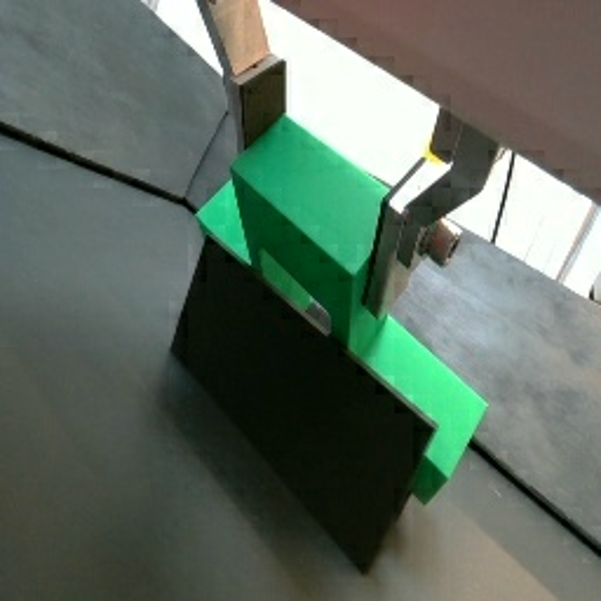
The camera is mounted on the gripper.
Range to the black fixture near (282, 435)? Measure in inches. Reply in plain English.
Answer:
Around 6 inches.
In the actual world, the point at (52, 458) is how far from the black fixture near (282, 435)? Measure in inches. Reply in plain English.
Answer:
About 3 inches, straight-line.
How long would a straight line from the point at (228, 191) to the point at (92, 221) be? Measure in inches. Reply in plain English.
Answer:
Just about 5 inches.
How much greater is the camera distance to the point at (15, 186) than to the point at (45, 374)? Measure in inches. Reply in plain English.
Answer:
The point at (15, 186) is 5 inches farther back.
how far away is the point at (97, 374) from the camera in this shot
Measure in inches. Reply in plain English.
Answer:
Around 6 inches.
